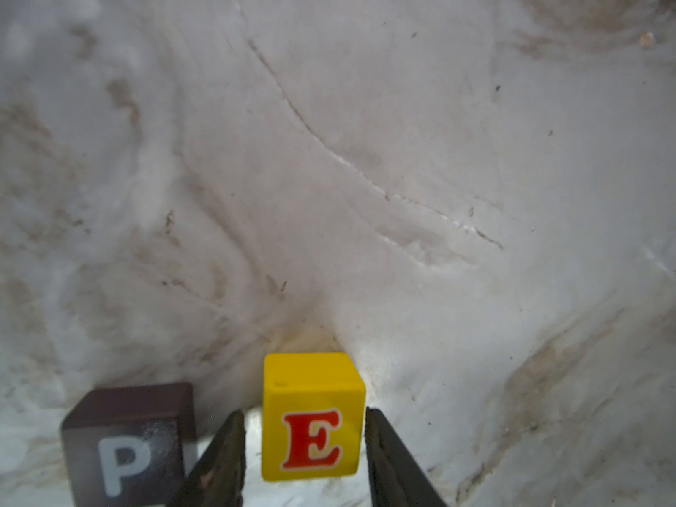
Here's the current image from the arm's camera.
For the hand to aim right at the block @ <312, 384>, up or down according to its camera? Up
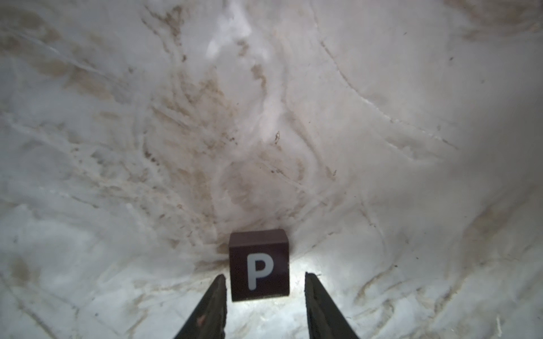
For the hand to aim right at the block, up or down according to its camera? Up
